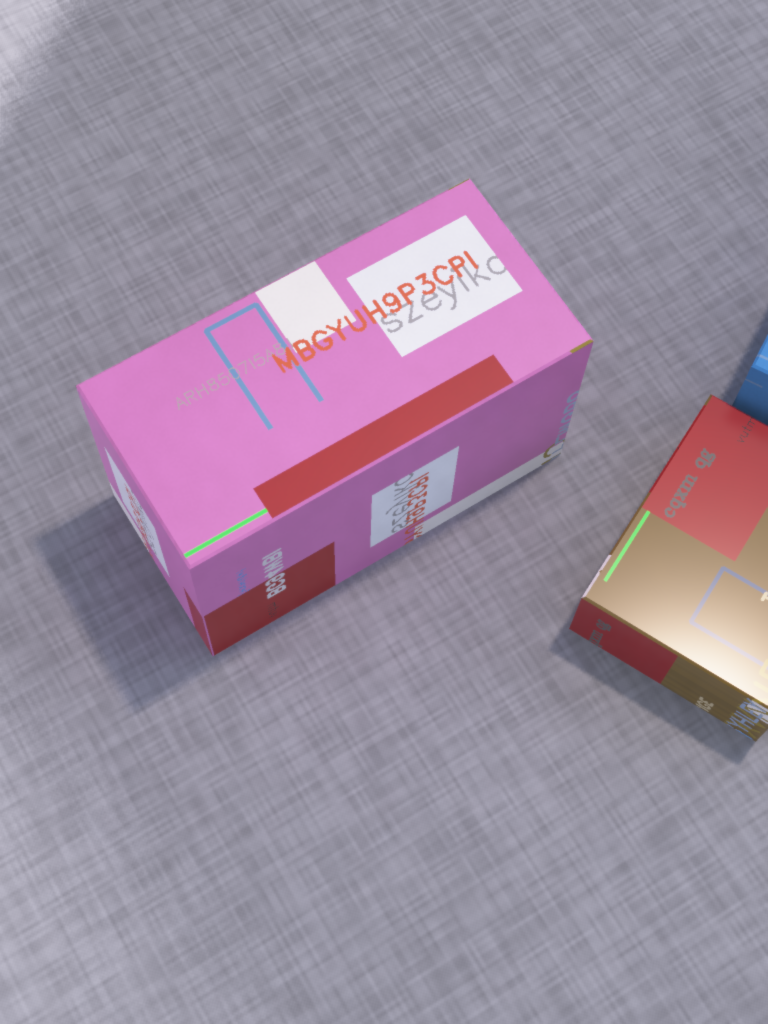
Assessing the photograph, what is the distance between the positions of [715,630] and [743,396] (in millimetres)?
80

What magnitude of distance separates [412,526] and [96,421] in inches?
4.40

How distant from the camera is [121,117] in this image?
0.582 m

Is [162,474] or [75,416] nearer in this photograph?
[162,474]

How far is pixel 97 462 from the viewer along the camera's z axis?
0.529 meters

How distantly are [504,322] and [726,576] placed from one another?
0.105 meters

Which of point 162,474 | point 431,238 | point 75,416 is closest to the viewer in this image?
point 162,474

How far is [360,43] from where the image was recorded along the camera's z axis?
597 mm

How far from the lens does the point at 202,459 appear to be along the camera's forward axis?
442 mm

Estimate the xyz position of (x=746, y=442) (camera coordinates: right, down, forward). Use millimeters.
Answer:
(115, -22, 501)

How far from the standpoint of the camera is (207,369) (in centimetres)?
45.3

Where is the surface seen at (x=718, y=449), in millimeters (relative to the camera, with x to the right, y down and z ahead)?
(105, -20, 500)

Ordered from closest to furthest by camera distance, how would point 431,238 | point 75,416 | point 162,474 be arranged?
1. point 162,474
2. point 431,238
3. point 75,416

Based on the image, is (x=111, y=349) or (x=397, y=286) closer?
(x=397, y=286)

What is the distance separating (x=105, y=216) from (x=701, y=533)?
23.9cm

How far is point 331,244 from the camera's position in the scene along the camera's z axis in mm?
563

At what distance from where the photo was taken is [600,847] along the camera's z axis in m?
0.483

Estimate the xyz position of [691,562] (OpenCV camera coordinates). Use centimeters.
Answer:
(9.4, 1.5, 48.5)

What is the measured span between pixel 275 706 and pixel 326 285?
0.436 feet

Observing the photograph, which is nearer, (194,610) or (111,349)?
(194,610)

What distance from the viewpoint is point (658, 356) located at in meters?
0.548

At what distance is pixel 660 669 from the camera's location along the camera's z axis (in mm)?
492

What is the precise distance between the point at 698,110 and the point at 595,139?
41mm
